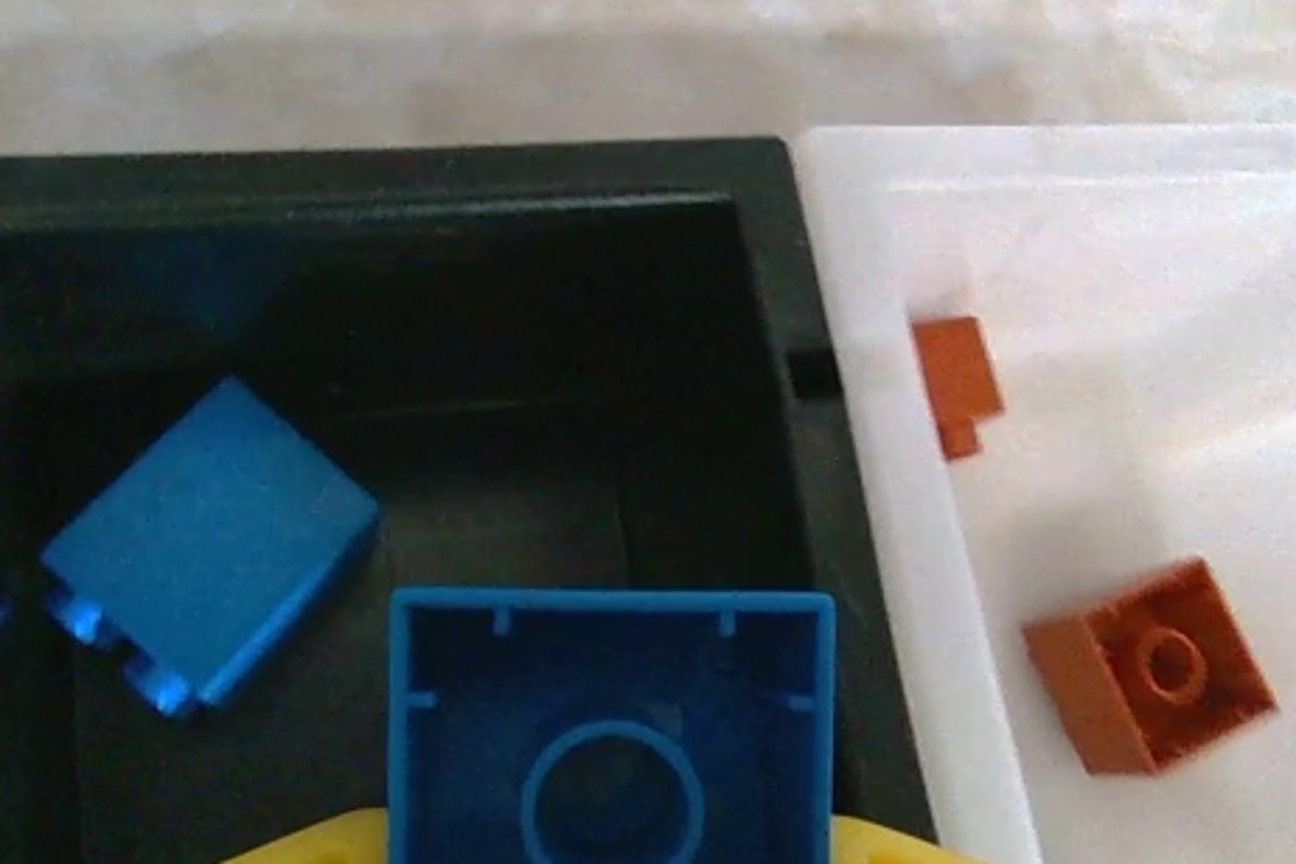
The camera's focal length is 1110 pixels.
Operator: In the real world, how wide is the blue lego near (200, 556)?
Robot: 4.2 cm
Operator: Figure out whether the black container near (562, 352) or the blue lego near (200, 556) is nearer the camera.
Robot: The blue lego
